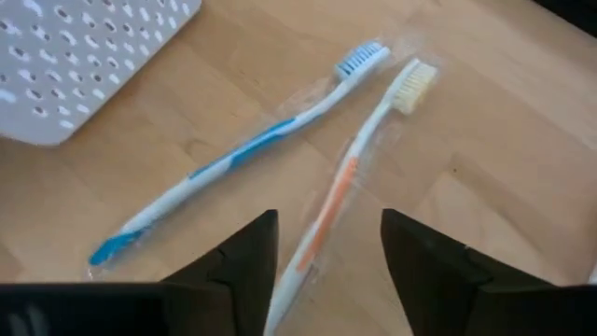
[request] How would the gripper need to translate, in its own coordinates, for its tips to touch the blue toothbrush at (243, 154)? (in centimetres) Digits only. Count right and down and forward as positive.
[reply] (-4.0, -0.7, 5.5)
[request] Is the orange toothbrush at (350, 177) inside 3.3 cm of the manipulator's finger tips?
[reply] No.
